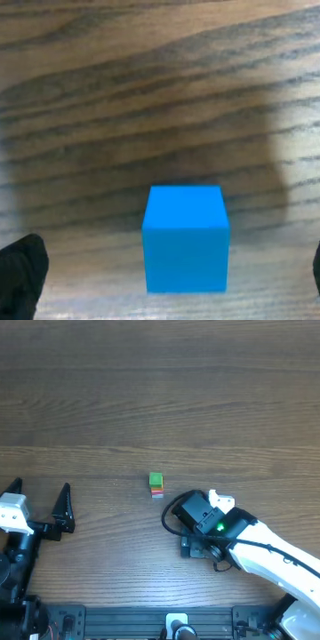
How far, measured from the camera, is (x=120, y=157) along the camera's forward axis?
0.105 m

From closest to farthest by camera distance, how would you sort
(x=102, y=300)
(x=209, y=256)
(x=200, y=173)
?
(x=209, y=256) → (x=200, y=173) → (x=102, y=300)

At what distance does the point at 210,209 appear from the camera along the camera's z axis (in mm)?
92

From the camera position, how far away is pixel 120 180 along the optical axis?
108 millimetres

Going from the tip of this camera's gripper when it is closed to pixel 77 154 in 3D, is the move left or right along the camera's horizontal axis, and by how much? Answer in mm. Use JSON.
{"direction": "left", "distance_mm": 37}

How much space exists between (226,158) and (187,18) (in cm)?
4.7

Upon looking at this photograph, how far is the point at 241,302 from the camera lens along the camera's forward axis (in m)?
0.126

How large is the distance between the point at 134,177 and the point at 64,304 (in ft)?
0.234

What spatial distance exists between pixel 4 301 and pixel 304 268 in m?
0.110

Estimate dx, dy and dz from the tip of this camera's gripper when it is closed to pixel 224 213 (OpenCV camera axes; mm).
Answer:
(13, -13, -8)

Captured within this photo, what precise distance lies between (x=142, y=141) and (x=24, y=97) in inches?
1.65

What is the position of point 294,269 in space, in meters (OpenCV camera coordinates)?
(0.057, 0.046, 0.118)

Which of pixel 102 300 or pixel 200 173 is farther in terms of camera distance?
pixel 102 300

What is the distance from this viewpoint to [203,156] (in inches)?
4.05

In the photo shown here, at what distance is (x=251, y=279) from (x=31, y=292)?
85 mm

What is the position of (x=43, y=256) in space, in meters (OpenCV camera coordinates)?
(-0.038, 0.032, 0.098)

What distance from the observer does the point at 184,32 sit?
89mm

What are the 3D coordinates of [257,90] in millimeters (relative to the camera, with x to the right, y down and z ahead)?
(32, -23, 94)

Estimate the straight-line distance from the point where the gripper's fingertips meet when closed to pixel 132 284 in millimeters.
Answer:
42

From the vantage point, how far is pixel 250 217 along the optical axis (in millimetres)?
110

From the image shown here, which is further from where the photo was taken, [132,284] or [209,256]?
[132,284]

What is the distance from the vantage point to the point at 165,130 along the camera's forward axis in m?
0.101

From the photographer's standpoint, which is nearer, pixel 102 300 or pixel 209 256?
pixel 209 256

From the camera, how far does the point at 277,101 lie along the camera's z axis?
0.094 meters

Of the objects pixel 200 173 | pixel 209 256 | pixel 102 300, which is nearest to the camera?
pixel 209 256

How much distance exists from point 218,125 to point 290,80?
0.027 metres

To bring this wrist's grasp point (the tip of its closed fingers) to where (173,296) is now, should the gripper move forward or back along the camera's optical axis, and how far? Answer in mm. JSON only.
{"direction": "forward", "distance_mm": 29}
